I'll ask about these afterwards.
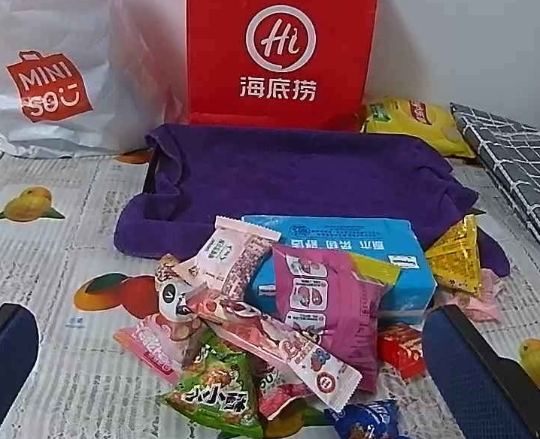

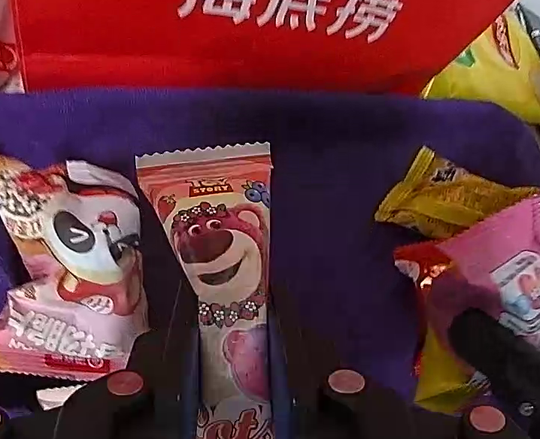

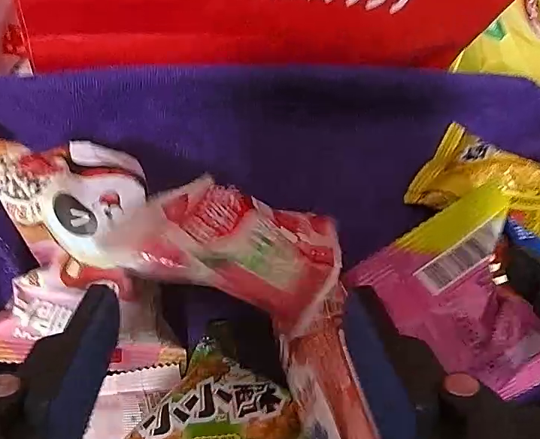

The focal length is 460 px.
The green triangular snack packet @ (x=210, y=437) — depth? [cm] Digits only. 12.0
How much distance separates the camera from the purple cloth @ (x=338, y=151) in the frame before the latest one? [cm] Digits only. 25.5
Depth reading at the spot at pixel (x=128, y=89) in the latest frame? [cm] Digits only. 18.4
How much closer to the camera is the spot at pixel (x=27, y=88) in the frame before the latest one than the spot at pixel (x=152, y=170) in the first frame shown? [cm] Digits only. 31.0
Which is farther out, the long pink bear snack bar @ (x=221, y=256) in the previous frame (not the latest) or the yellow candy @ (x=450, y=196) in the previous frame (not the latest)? yellow candy
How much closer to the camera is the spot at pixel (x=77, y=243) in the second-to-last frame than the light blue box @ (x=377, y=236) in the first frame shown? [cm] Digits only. 24.9
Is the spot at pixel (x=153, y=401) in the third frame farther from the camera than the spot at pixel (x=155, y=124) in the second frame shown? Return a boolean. False
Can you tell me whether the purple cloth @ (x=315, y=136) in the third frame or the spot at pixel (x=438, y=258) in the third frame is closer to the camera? spot at pixel (x=438, y=258) in the third frame
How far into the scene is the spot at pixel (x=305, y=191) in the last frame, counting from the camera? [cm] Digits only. 22.0
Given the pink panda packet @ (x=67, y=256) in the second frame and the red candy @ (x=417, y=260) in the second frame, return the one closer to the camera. pink panda packet
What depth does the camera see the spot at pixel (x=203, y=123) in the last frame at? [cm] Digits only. 20.8
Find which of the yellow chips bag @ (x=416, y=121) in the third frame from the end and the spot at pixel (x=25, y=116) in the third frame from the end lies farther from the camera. yellow chips bag @ (x=416, y=121) in the third frame from the end
